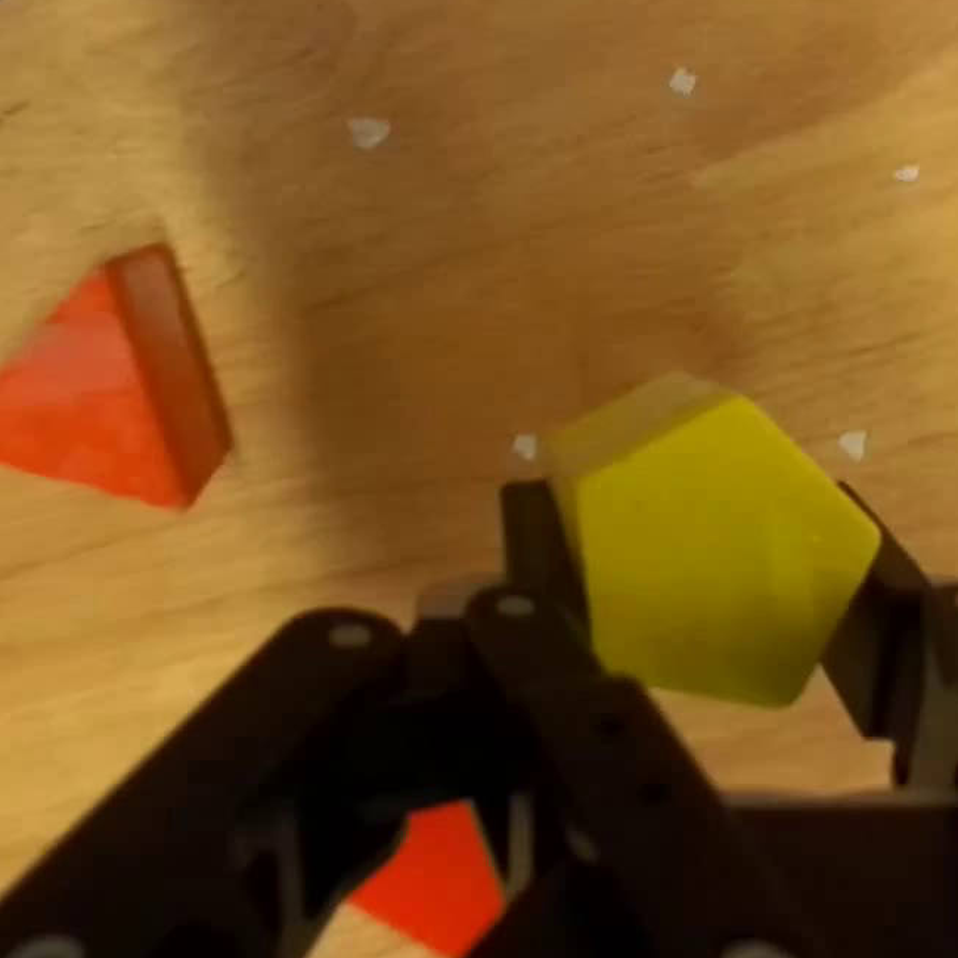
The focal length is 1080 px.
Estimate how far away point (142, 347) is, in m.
0.21
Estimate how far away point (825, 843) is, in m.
0.09
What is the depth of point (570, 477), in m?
0.14
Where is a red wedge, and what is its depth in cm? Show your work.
Location: (81, 393)
Edge pixels: (35, 330), (201, 490)
Apparent size = √((201 − 35)² + (490 − 330)²) = 231 px
Real size ≈ 4.3 cm
Depth = focal length × real size ÷ apparent size = 1080 × 4.3 ÷ 231 = 20.1 cm
